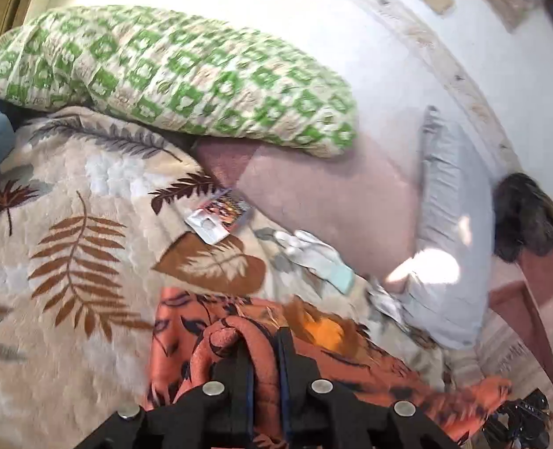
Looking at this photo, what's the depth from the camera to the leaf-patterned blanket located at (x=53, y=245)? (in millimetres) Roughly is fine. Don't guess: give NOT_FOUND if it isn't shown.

Roughly 223mm.

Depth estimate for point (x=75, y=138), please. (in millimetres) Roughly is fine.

I'd estimate 316mm.

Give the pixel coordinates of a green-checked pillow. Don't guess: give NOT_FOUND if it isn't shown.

(x=172, y=77)

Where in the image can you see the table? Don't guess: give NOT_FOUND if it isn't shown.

NOT_FOUND

